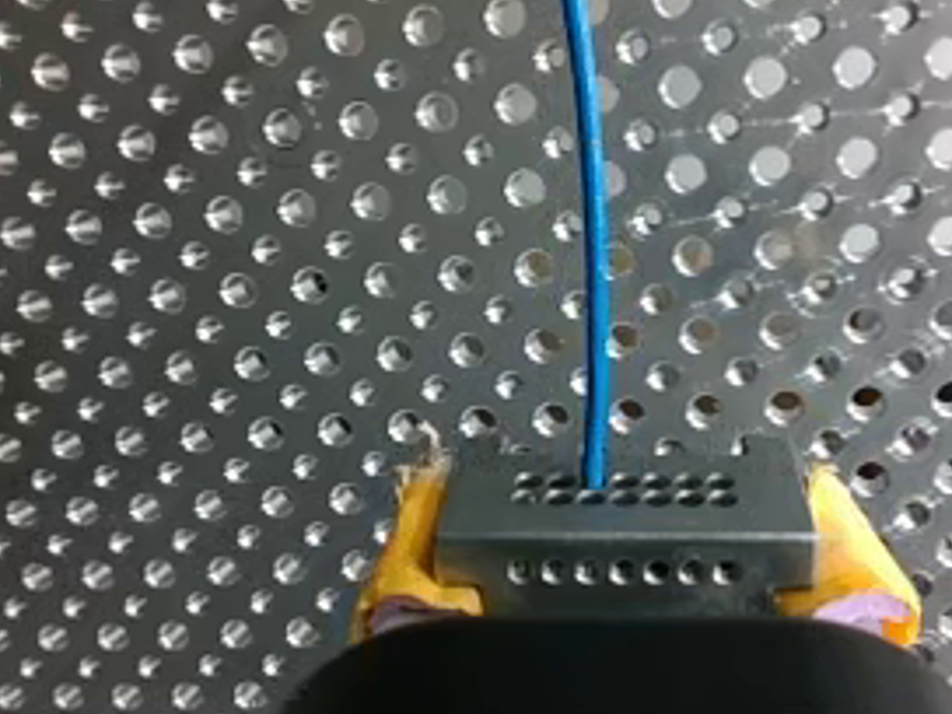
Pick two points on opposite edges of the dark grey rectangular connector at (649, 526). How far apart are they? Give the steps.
Actual size ≈ 4.0 cm
Opposite edges: (439, 526), (810, 526)
Apparent size = 810 - 439 = 371 px
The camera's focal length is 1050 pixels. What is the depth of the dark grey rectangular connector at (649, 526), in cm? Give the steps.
Distance = focal length × actual size / apparent size = 1050 × 4.0 / 371 = 11.3 cm
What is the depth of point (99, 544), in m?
0.306
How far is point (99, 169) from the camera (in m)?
0.275
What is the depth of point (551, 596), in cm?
11.3
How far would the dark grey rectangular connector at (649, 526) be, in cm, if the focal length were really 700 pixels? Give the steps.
Distance = focal length × actual size / apparent size = 700 × 4.0 / 371 = 7.5 cm
